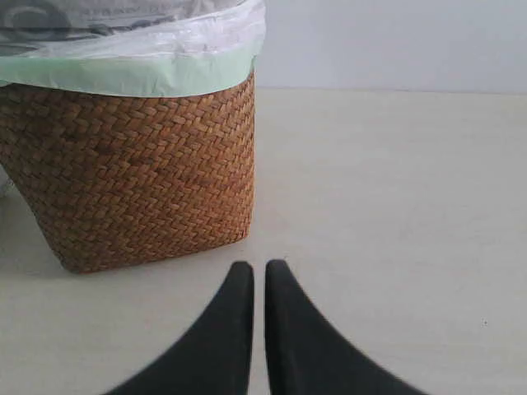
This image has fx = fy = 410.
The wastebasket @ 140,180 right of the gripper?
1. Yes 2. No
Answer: 2
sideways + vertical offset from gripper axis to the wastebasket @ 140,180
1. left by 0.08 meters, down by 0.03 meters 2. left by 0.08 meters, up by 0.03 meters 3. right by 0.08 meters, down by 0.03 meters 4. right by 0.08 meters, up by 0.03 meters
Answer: 1
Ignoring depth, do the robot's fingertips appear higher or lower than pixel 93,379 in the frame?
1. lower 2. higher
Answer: 2
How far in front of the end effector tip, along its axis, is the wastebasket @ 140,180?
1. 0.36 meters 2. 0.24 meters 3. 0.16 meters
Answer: 3
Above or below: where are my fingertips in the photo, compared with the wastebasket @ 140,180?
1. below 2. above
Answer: 1
